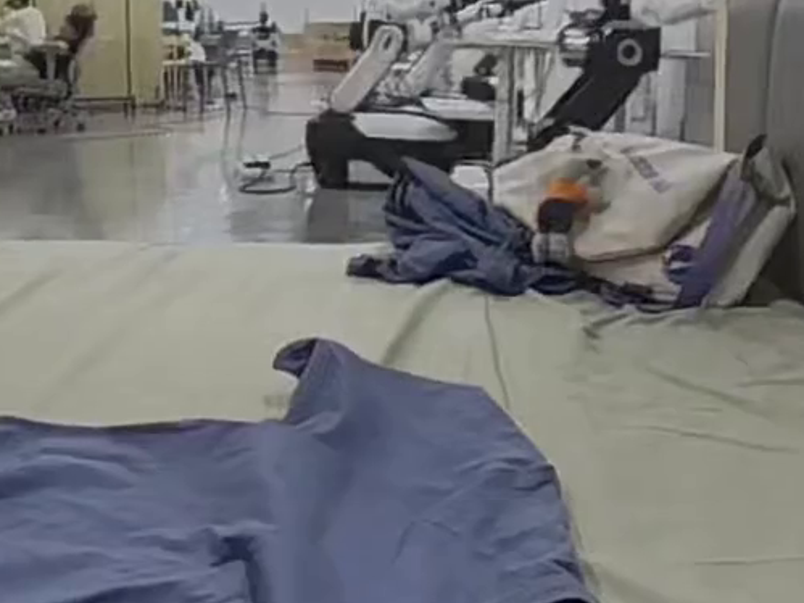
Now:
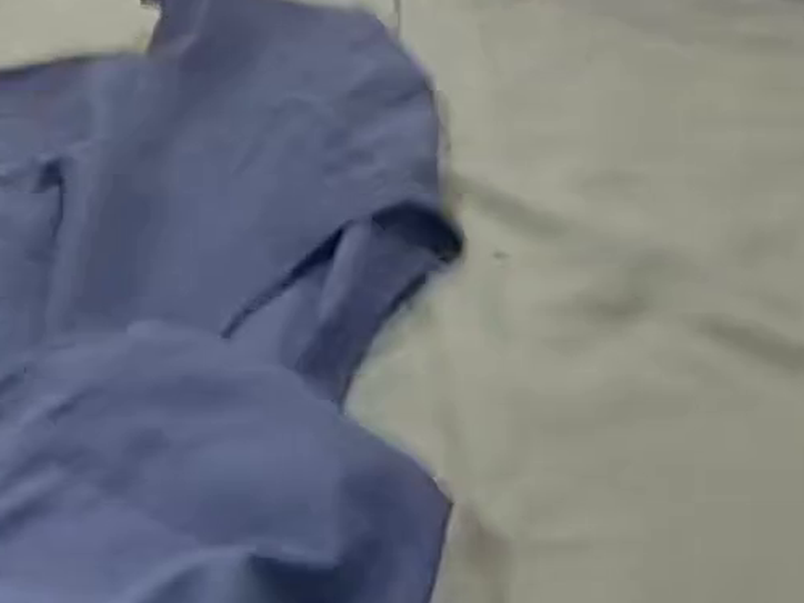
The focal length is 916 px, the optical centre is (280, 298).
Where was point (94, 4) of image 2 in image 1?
[211, 354]
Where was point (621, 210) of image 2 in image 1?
[735, 596]
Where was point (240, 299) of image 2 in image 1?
out of view
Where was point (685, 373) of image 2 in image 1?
out of view
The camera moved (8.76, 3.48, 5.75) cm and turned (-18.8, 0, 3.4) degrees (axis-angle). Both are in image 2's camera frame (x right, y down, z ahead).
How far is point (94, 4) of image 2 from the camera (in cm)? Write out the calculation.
In image 1: (211, 354)
Lens distortion: too large to triangulate
Estimated depth ≈ 70.6 cm
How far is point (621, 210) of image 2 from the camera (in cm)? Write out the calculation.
In image 1: (735, 596)
Lens distortion: too large to triangulate
Estimated depth ≈ 38.6 cm
